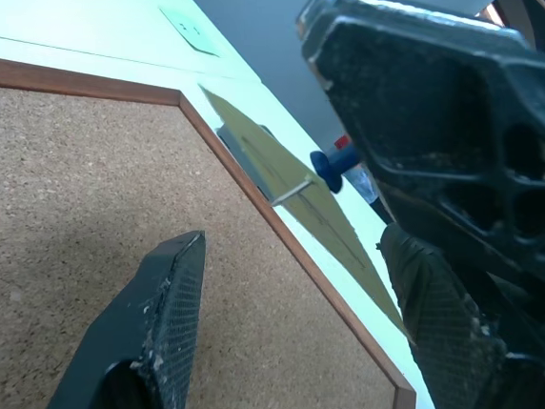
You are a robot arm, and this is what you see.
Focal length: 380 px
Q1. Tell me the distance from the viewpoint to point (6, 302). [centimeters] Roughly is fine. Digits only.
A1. 11

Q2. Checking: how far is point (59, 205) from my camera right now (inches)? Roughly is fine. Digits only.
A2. 6

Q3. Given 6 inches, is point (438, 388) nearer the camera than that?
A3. yes

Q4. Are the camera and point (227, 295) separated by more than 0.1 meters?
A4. yes

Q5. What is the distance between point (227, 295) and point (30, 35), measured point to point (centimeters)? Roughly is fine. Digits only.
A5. 21

